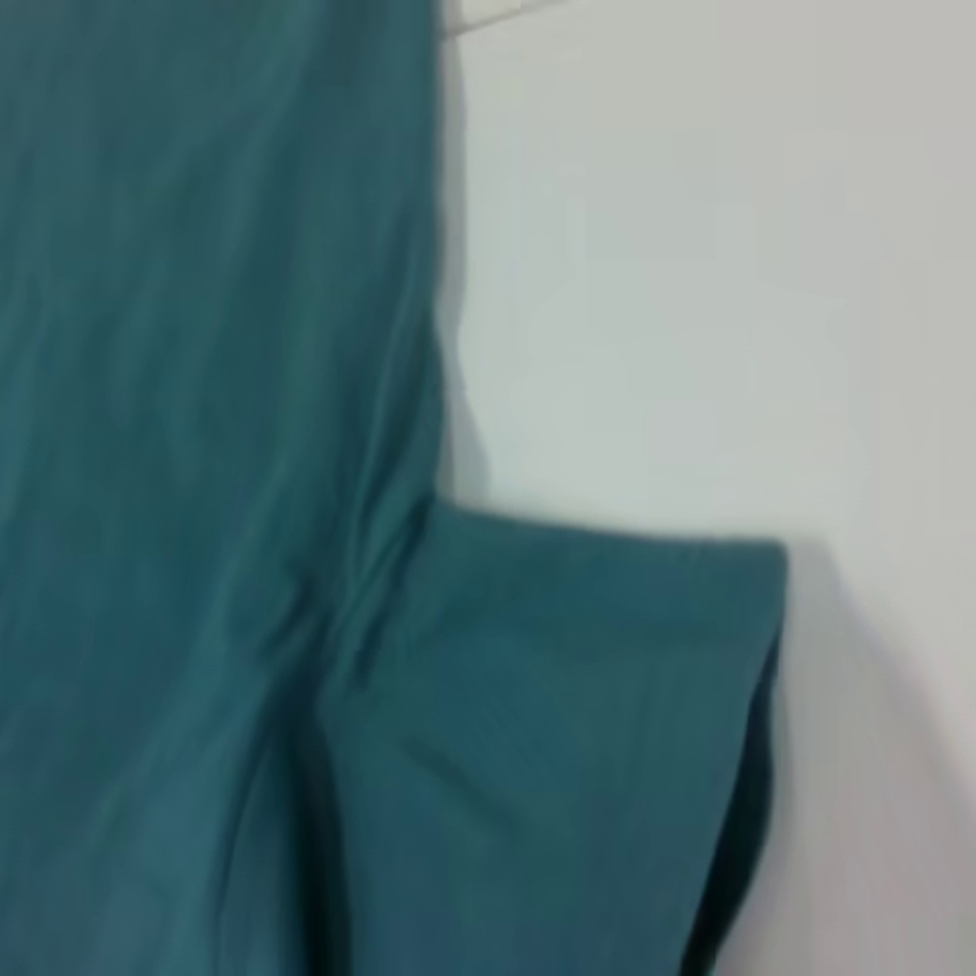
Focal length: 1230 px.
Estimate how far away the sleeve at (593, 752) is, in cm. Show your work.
Actual span ≈ 9.1 cm
Opposite edges: (331, 733), (767, 766)
Span in the image = √((767 - 331)² + (766 - 733)²) = 437 px
Depth = focal length · actual span / span in the image = 1230 · 9.1 / 437 = 25.6 cm
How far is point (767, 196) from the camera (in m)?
0.288
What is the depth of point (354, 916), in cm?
25.7
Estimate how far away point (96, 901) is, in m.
0.280
